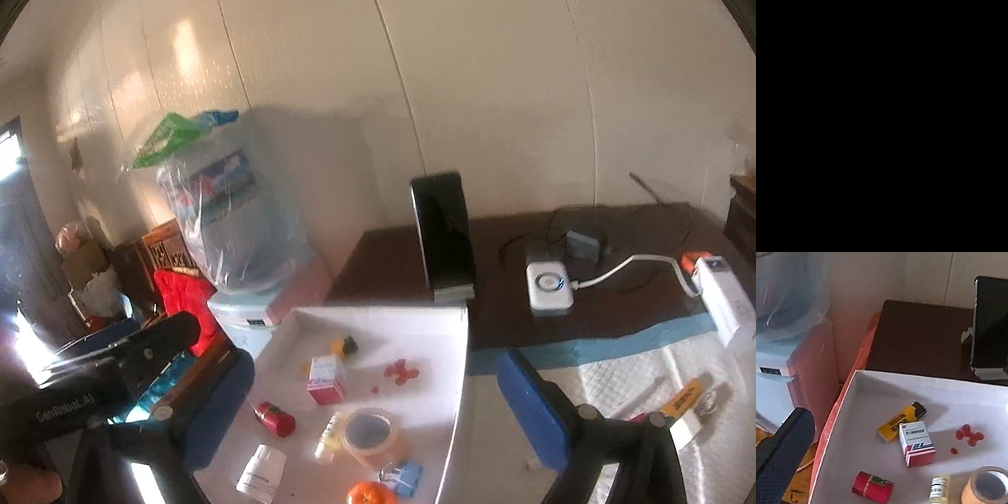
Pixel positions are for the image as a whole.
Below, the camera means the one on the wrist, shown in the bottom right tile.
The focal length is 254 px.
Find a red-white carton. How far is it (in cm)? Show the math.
Position in the image: (917, 443)
Edges: (901, 447), (931, 439)
Size in pixels = sqrt((931 - 901)^2 + (447 - 439)^2) = 31 px
True size: about 3.7 cm
Distance = focal length * true size / size in pixels = 254 * 3.7 / 31 = 30.3 cm
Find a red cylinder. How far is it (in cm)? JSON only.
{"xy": [873, 487], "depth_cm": 23.5}
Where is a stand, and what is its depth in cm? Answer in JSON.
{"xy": [992, 374], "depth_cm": 43.2}
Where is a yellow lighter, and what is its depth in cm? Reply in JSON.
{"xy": [902, 417], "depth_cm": 33.6}
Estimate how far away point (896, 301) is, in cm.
64.0
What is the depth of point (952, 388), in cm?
37.3
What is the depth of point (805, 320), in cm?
53.4
